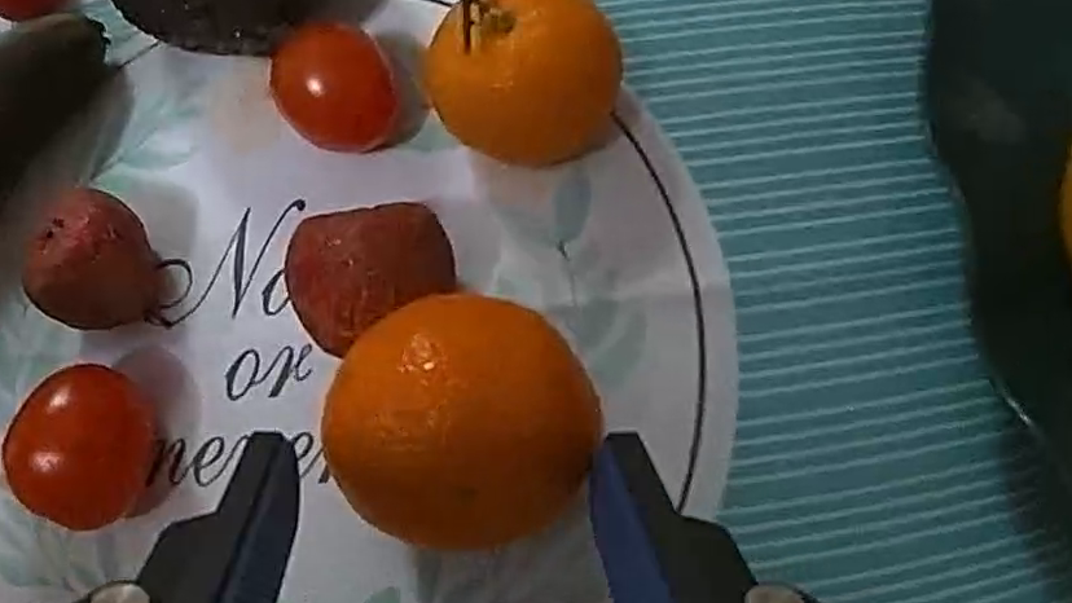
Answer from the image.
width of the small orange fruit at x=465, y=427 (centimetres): 4.2
